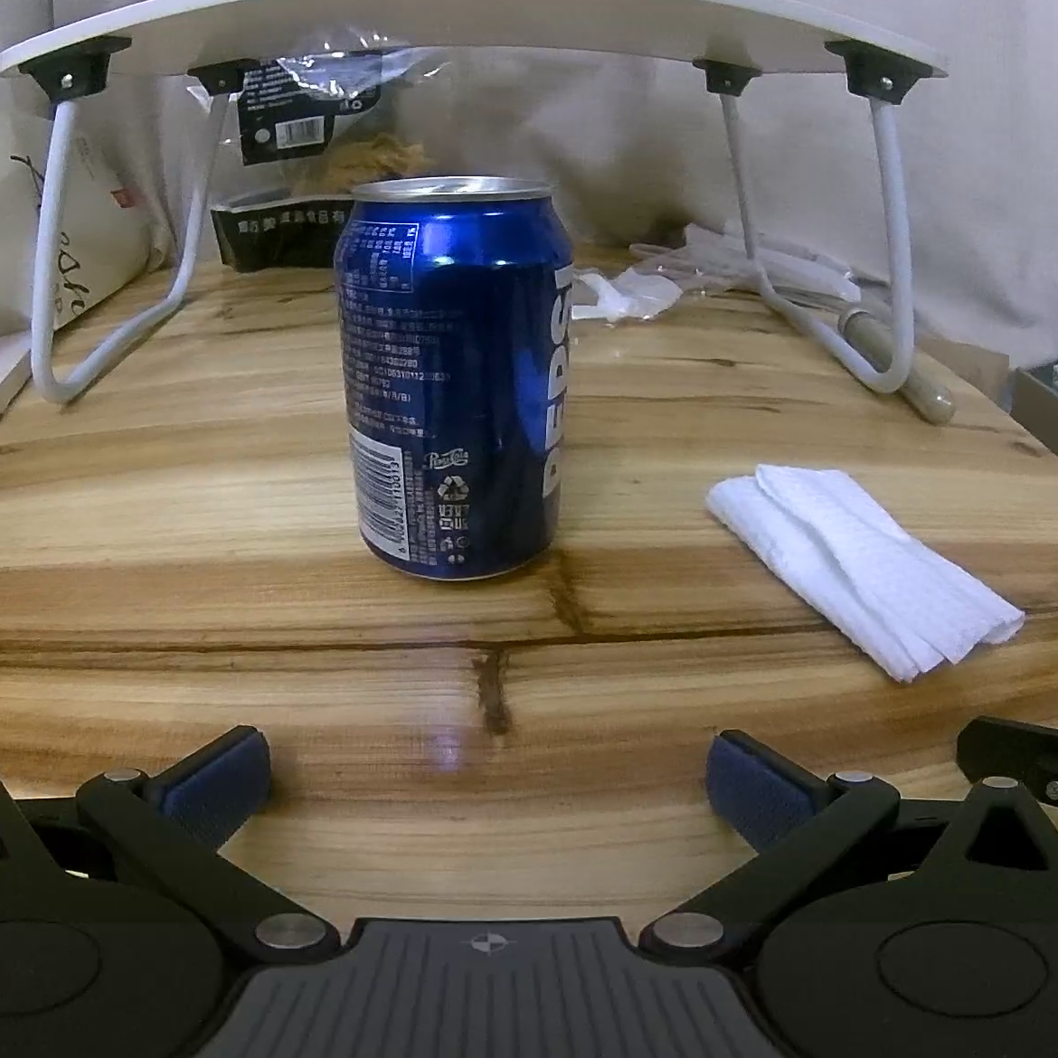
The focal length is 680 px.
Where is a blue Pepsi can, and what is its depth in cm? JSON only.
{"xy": [450, 269], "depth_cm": 15.0}
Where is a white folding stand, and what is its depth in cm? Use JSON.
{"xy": [732, 32], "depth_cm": 24.9}
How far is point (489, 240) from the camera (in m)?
0.15
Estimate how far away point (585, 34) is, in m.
0.32
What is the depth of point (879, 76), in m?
0.21
